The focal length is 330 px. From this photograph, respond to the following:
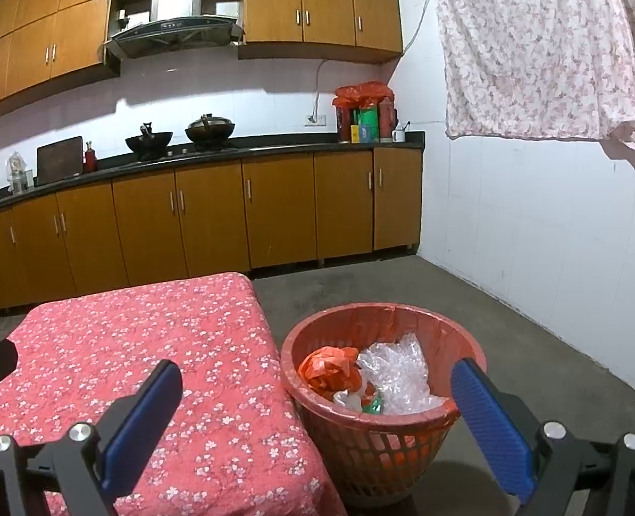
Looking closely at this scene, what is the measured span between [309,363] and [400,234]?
1.894m

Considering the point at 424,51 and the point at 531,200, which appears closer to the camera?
the point at 531,200

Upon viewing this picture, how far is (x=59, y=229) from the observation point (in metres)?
1.478

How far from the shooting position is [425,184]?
205.0cm

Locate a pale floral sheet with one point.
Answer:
(537,31)

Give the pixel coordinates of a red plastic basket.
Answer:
(375, 449)

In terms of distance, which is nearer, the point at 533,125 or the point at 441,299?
the point at 533,125

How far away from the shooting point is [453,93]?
1.595 meters

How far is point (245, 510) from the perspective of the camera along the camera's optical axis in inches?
8.24

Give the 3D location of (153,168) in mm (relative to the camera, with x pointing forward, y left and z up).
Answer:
(1583, 890, 497)

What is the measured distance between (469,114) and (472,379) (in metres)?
1.829

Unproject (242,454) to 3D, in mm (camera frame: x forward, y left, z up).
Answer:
(260, 71, -182)

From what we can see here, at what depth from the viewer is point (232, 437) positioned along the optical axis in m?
0.280

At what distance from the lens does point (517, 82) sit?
1.169 m

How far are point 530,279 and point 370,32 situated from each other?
73.12 inches

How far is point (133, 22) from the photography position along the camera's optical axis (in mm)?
1591

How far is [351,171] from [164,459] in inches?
73.38

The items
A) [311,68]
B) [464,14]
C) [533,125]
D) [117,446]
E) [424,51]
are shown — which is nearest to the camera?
[117,446]

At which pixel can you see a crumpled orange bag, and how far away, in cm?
[327,370], 36.8 cm

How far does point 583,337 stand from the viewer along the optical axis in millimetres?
1010
